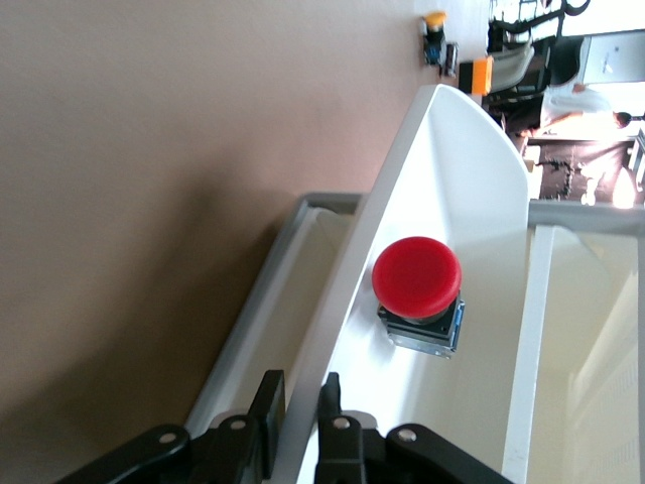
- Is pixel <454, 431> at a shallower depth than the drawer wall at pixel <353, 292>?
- No.
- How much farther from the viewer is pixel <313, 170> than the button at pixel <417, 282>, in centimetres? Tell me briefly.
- About 24.8 cm.
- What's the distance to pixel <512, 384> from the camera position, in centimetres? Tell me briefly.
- 24.8 cm.
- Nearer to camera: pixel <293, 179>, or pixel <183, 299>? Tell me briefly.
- pixel <183, 299>
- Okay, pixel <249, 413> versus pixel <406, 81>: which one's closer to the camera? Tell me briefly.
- Pixel <249, 413>, by the look of it.
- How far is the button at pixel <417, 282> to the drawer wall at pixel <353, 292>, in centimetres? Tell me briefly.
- approx 2.9 cm
